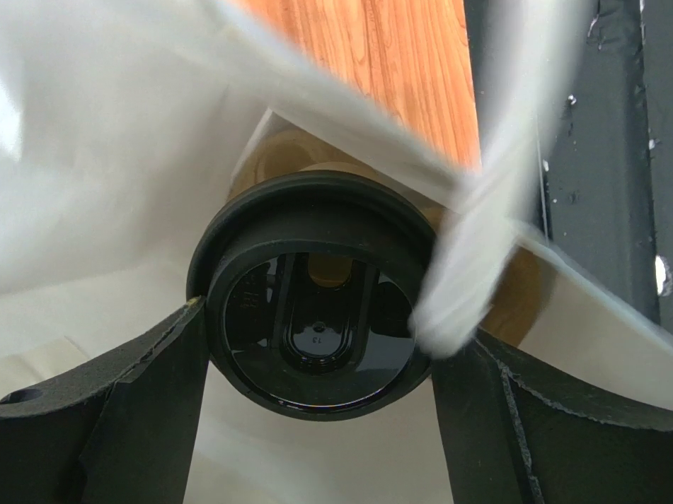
**depth of the takeout coffee seen at (x=317, y=305)
Reply in plain English.**
The distance between the lens and the takeout coffee seen at (x=317, y=305) is 13.9 centimetres.

**Give an estimate of the distance between the takeout coffee seen at (x=317, y=305) and the point at (x=153, y=334). Reply in plain English.**
The estimated distance from the point at (x=153, y=334) to the takeout coffee seen at (x=317, y=305) is 4.9 centimetres.

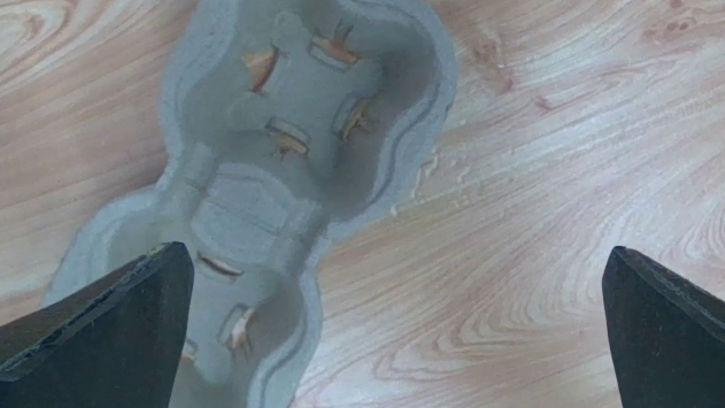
**depth of the pulp cup carrier seen at (x=285, y=169)
Reply in plain English.**
The distance between the lens and the pulp cup carrier seen at (x=285, y=169) is 30.9 centimetres.

**Give an estimate of the distance between the point at (x=478, y=245) and the pulp cup carrier seen at (x=285, y=169). Reply in plain English.**
The estimated distance from the pulp cup carrier seen at (x=285, y=169) to the point at (x=478, y=245) is 10.0 centimetres.

